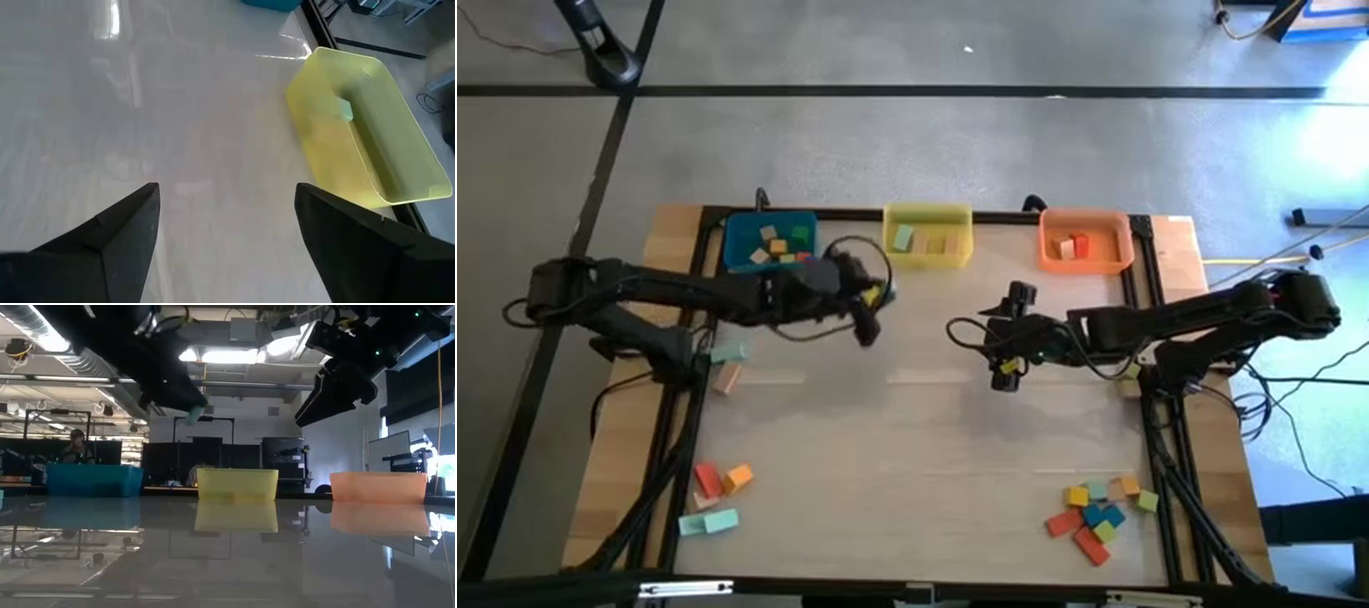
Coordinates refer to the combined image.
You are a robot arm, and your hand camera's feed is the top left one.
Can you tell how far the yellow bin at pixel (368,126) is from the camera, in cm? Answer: 36.7 cm
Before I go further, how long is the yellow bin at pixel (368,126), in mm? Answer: 205 mm
